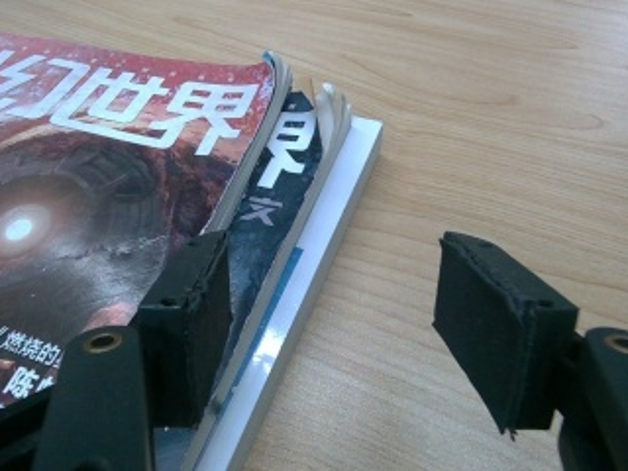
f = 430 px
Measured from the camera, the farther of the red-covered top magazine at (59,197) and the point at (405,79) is the point at (405,79).
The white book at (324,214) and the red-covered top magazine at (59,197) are 4 inches apart.
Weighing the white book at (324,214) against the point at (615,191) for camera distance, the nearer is the white book at (324,214).
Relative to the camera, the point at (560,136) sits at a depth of 8 inches.
